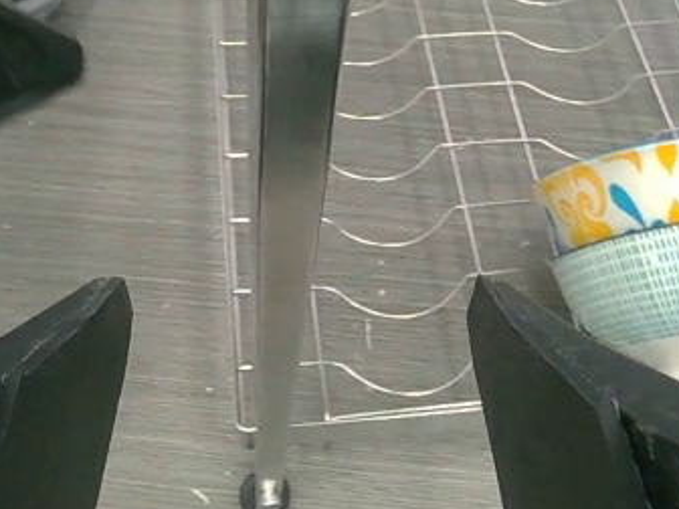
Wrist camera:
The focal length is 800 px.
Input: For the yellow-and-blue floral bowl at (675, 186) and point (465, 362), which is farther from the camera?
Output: point (465, 362)
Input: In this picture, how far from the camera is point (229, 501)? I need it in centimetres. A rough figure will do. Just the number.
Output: 37
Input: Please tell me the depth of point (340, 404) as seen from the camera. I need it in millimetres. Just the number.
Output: 395
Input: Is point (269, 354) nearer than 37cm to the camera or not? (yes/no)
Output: yes
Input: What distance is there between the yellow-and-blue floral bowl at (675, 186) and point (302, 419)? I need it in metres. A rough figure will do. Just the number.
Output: 0.20
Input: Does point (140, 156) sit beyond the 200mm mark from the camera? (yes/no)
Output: yes
